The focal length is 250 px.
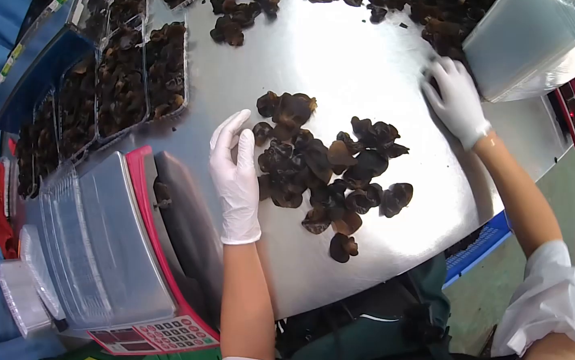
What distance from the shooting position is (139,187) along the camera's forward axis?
29.2cm

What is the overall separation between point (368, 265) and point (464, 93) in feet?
0.935

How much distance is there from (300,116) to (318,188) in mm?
102

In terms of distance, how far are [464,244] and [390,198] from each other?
0.946 meters

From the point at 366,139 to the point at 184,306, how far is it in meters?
0.328

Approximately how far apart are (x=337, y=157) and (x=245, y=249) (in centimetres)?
16.5

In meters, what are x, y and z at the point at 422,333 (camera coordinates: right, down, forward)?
(0.177, 0.211, 0.251)

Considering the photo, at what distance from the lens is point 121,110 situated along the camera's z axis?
1.068 ft

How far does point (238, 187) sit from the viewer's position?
282mm

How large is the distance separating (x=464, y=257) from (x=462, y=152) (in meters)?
0.859

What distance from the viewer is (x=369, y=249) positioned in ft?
1.057

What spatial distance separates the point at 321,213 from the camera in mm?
327

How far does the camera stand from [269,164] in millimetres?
326

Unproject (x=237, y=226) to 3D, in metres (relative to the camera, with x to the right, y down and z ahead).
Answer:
(-0.060, 0.056, 0.292)

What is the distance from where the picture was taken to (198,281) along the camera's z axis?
336 mm

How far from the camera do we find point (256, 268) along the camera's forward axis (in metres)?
0.297

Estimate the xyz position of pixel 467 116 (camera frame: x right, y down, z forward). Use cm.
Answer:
(25.4, -8.8, 27.6)

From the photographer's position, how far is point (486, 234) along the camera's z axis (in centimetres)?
89.2
